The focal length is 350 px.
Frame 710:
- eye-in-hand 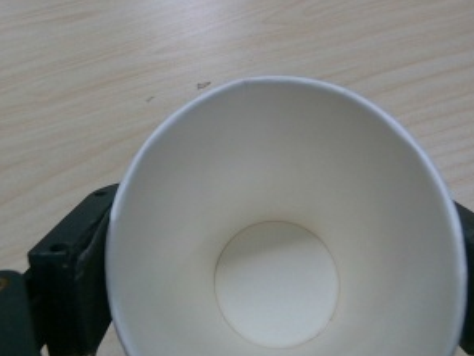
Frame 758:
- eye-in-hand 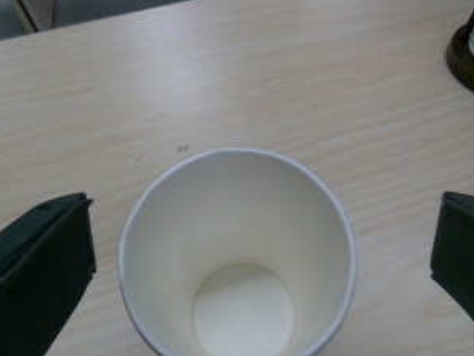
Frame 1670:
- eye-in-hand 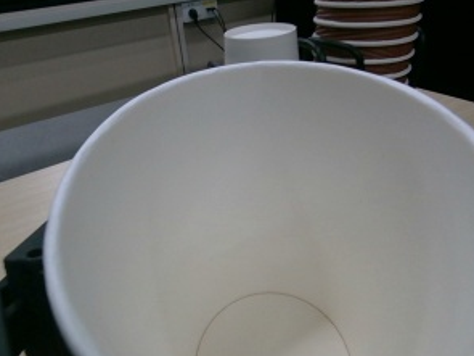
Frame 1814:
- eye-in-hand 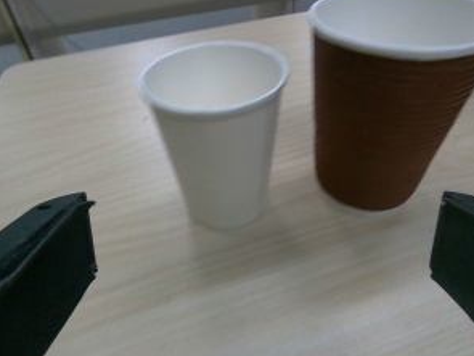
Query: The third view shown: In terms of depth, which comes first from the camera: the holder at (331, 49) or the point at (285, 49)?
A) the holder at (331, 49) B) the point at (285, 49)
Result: B) the point at (285, 49)
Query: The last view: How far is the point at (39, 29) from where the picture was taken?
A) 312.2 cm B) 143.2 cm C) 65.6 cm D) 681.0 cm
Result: B) 143.2 cm
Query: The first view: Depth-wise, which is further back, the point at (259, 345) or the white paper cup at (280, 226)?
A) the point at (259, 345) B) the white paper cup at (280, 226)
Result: B) the white paper cup at (280, 226)
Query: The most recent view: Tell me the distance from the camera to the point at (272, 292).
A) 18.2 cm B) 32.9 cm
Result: A) 18.2 cm
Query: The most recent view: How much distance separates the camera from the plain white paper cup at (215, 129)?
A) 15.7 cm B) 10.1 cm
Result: A) 15.7 cm
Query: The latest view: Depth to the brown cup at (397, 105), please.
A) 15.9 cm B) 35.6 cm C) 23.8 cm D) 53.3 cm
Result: A) 15.9 cm
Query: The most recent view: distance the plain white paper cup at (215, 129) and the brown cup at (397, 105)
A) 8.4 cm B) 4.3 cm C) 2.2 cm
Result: A) 8.4 cm
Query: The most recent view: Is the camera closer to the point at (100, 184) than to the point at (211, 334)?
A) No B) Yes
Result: A) No
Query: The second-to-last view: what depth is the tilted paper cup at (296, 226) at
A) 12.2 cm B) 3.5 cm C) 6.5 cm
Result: A) 12.2 cm
